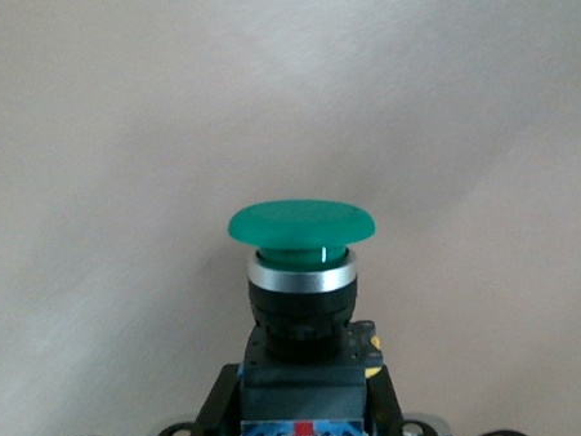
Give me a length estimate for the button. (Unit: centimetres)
around 3.7 centimetres

